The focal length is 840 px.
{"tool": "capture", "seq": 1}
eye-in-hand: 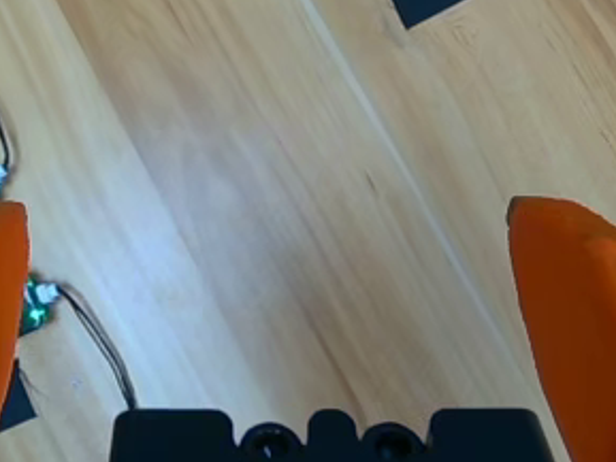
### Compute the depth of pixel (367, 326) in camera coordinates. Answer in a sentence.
The camera is 33.3 centimetres from pixel (367, 326).

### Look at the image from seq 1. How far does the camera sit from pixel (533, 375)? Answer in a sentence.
The camera is 33.4 centimetres from pixel (533, 375).

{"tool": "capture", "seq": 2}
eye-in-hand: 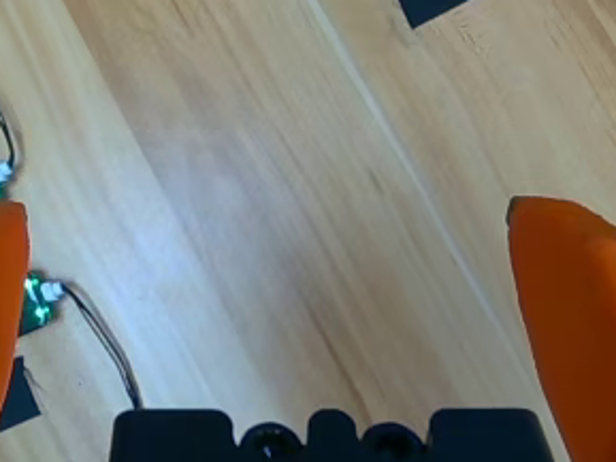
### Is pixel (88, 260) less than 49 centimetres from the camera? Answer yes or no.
Yes

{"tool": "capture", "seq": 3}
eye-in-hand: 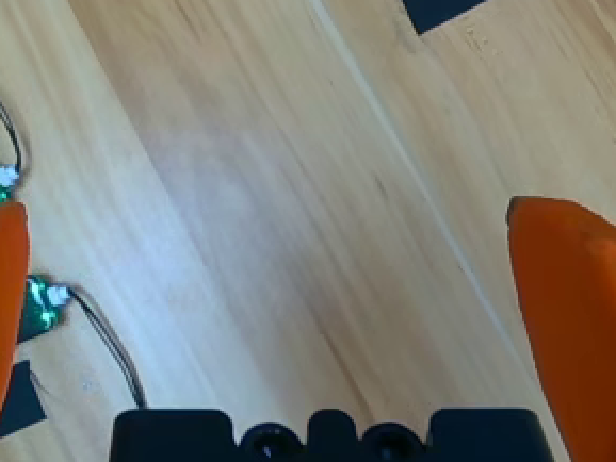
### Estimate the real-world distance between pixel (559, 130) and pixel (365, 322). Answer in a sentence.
That's roughly 10.8 centimetres.

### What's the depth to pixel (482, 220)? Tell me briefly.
Depth: 33.5 centimetres.

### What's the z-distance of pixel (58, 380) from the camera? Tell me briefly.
Estimated at 33.1 centimetres.

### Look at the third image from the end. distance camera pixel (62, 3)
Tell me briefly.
Looks like 33.4 centimetres.

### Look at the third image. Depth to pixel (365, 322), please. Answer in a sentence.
Pixel (365, 322) sits about 33.4 centimetres away.

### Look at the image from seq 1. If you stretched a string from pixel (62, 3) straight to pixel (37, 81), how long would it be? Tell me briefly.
Roughly 3.5 centimetres in a straight line.

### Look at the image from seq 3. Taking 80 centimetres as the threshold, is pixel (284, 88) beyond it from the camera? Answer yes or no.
No

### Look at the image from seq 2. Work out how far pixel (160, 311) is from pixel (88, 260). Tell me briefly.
Looks like 3.6 centimetres.

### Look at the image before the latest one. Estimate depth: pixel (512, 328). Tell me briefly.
About 33.4 centimetres from the camera.

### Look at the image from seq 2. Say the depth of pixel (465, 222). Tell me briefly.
33.4 centimetres, roughly.

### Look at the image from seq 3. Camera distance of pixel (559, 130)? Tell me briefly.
33.7 centimetres, roughly.

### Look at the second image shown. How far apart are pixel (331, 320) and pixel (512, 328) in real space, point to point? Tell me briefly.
roughly 7.0 centimetres

